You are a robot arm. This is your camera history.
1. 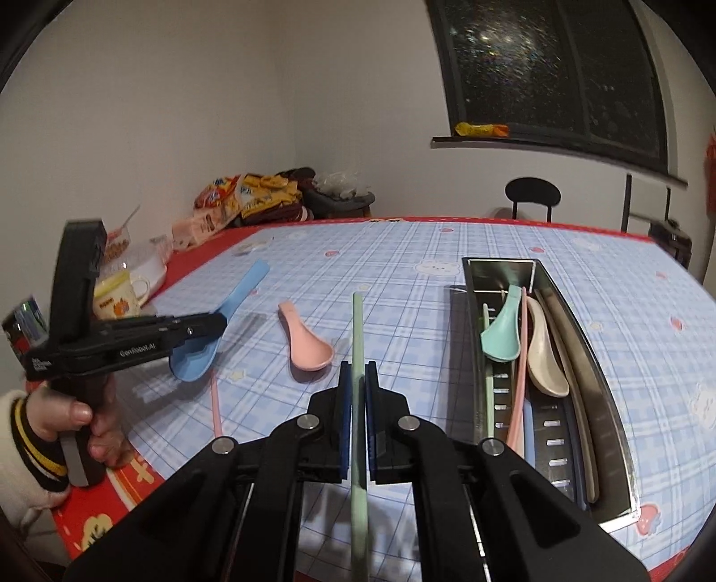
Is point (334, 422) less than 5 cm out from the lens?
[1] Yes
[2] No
2
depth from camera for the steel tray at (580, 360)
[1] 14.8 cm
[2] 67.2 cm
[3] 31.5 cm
1
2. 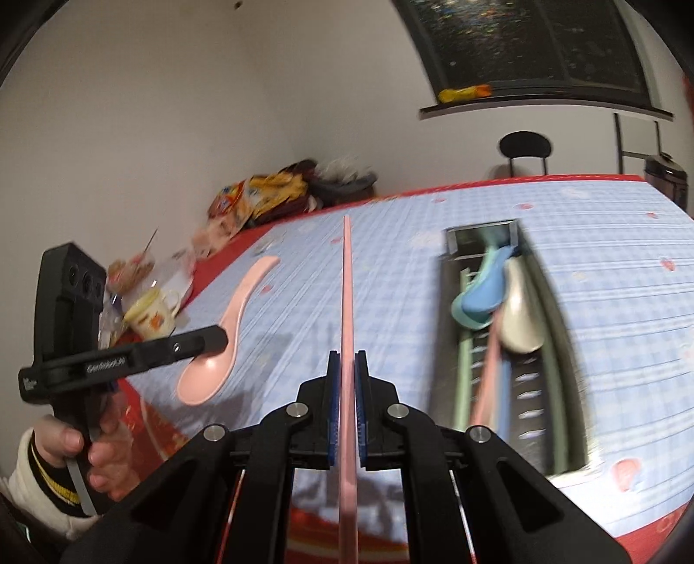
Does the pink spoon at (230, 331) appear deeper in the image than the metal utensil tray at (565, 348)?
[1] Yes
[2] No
1
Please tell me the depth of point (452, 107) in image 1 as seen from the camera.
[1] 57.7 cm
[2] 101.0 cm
2
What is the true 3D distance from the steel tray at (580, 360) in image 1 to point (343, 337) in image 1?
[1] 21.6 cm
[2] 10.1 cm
1
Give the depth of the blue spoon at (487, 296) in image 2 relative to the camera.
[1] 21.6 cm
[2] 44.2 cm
1
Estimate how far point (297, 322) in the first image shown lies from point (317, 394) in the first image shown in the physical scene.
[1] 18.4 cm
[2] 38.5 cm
1
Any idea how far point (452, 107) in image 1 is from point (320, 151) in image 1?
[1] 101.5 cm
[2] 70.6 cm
2
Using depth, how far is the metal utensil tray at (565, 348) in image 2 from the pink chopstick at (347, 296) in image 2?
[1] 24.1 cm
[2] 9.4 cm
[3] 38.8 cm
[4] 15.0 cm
4
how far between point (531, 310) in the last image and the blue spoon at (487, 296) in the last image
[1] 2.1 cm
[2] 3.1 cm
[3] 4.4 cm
3
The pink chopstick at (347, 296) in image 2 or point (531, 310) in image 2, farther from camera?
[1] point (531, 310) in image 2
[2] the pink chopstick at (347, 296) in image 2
1
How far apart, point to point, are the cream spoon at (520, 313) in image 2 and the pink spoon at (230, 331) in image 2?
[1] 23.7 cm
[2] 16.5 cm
1
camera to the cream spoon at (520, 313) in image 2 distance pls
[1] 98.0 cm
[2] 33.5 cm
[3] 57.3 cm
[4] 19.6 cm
4
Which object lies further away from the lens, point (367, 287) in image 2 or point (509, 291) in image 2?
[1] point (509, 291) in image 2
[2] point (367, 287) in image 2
2
